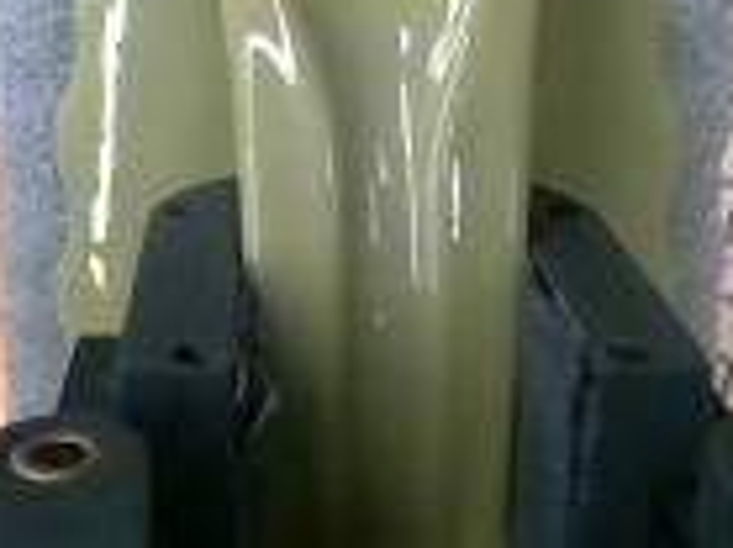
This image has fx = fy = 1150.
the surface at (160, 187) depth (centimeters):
11
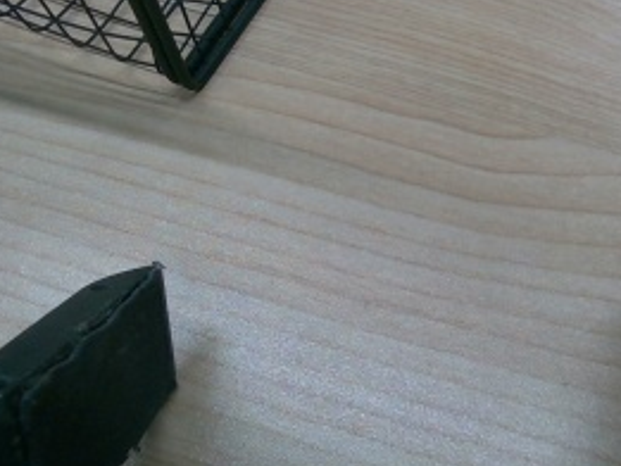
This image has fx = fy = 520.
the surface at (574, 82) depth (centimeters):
12
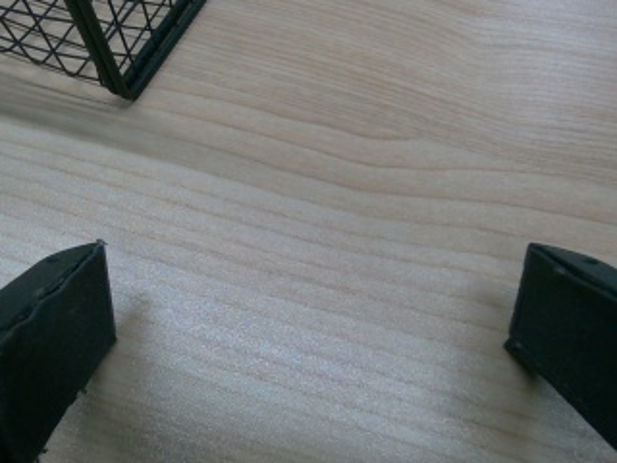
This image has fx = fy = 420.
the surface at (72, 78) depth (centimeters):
13
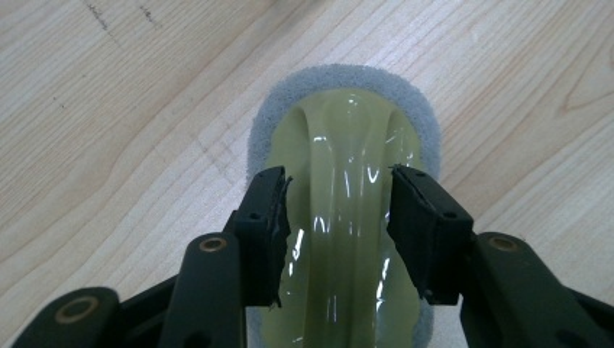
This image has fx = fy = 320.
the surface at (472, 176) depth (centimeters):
14
